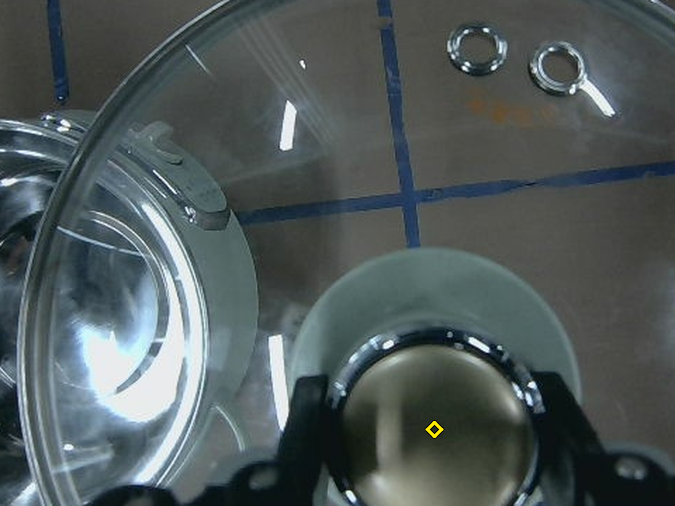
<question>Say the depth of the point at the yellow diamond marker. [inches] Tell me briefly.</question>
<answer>Roughly 5.3 inches.</answer>
